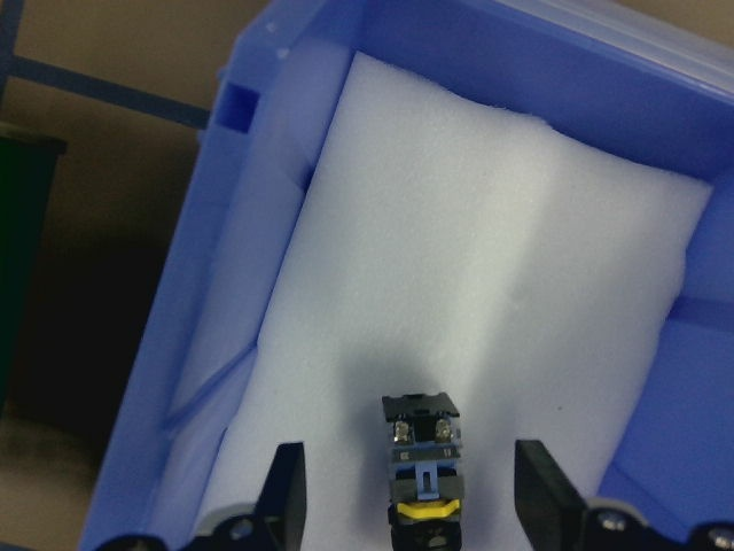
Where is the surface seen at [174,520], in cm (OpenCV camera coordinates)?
(-6.5, 8.2, 17.9)

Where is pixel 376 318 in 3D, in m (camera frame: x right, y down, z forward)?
(0.003, 0.019, 0.240)

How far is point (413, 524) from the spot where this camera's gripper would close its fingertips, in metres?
0.062

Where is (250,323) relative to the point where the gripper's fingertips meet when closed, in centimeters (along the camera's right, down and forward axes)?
(-5.9, -3.9, 5.2)

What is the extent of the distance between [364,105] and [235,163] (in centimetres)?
12.0

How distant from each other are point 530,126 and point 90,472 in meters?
0.272

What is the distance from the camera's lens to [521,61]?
0.214 metres

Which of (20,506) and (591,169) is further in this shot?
(20,506)

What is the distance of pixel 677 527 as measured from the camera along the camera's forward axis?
0.655 feet

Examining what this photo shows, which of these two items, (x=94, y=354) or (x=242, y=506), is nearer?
(x=242, y=506)

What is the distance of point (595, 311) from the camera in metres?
0.242

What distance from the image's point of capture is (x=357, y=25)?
212mm

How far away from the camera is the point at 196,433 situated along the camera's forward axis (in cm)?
16.2

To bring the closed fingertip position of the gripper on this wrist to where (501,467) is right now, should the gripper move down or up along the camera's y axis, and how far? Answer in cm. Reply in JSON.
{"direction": "down", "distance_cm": 3.1}

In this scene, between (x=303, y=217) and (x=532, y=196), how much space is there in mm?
103

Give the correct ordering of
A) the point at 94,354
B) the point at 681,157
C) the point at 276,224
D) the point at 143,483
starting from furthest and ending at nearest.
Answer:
the point at 94,354
the point at 681,157
the point at 276,224
the point at 143,483

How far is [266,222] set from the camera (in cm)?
17.9

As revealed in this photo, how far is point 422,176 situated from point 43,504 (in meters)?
0.251

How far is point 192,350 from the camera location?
13.2cm

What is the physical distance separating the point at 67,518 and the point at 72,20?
9.77 inches

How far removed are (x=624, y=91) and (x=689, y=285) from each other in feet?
0.297

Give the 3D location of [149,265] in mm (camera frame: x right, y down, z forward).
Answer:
(-109, -5, 264)

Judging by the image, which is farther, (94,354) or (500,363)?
(94,354)

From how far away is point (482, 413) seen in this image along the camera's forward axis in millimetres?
244

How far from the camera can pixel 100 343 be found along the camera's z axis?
0.265 meters

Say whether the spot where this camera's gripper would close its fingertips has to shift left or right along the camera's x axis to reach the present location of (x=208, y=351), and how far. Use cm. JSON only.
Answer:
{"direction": "left", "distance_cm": 5.8}

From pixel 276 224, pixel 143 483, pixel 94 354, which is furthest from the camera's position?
pixel 94 354
